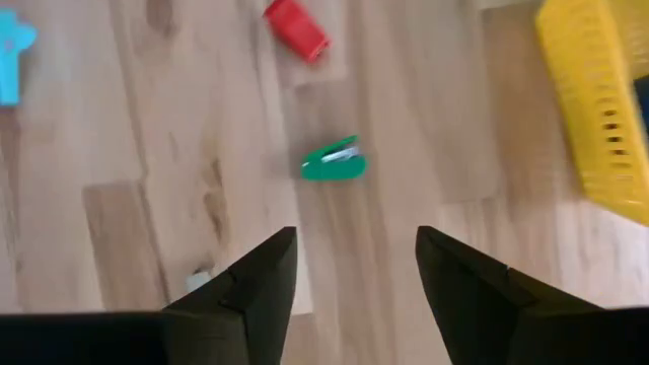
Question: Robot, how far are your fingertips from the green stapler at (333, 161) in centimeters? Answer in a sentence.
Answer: The gap is 8.8 cm.

